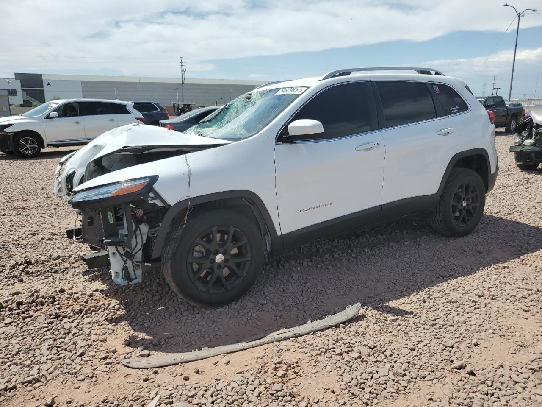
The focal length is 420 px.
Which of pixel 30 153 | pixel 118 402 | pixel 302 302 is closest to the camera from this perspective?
pixel 118 402

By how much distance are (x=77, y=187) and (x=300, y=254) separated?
2370 mm

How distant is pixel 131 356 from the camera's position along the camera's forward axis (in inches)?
120

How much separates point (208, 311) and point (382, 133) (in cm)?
243

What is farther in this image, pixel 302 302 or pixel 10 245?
pixel 10 245

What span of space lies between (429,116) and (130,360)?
3883mm

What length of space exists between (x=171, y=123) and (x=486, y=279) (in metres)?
9.16

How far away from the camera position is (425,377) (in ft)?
8.83

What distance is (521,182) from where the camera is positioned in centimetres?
848

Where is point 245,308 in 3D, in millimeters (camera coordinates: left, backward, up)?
(217, -3646, -904)

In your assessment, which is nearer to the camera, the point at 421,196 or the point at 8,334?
the point at 8,334

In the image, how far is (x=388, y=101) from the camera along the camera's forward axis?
445 cm

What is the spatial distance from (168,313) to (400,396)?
6.47 feet

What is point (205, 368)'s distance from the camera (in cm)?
287

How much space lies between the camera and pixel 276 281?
163 inches

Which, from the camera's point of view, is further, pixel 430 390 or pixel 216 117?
pixel 216 117

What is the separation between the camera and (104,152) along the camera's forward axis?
3682 mm

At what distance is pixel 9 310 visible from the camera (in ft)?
11.8

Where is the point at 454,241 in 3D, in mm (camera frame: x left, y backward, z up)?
(-2185, -5062, -447)

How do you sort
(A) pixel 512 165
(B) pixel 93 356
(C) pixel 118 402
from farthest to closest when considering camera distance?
(A) pixel 512 165 → (B) pixel 93 356 → (C) pixel 118 402

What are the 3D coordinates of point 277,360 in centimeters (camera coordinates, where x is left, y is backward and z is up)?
(-5, -288, -107)

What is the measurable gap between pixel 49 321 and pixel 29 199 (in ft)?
16.0

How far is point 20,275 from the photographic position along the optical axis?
169 inches
